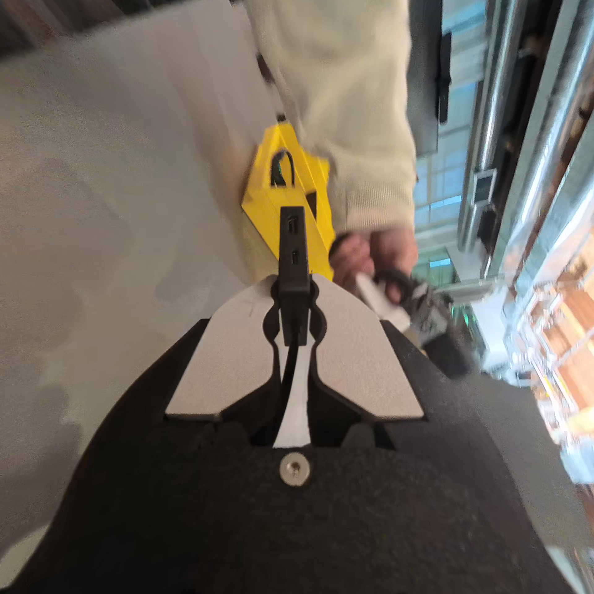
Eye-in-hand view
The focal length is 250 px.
**Question:** Say the depth of the spot at pixel 579,403.
Options: 2.9 feet | 4.8 feet | 7.8 feet | 12.7 feet
**Answer:** 12.7 feet

**Question:** Distance between the spot at pixel 419,37 and the spot at pixel 579,403 please
Options: 35.2 feet | 18.2 feet
**Answer:** 18.2 feet

**Question:** how far is the spot at pixel 525,125 from the spot at pixel 446,1 in real life
Options: 6.5 feet | 4.3 feet
**Answer:** 6.5 feet

**Question:** From where this photo was taken, how far away is the spot at pixel 419,37?
Options: 8.9 feet | 3.2 feet | 5.3 feet | 14.9 feet
**Answer:** 8.9 feet

**Question:** What is the distance between the spot at pixel 243,349 and the spot at pixel 168,287, measured point to point?
Options: 0.9 feet | 0.4 feet | 0.6 feet
**Answer:** 0.6 feet

**Question:** Is the camera closer to the spot at pixel 446,1 than to the spot at pixel 247,0?
Options: Yes | No
**Answer:** No

**Question:** How far is the spot at pixel 525,125 from me, looking through this camera?
Options: 11.6 feet | 7.5 feet
**Answer:** 11.6 feet

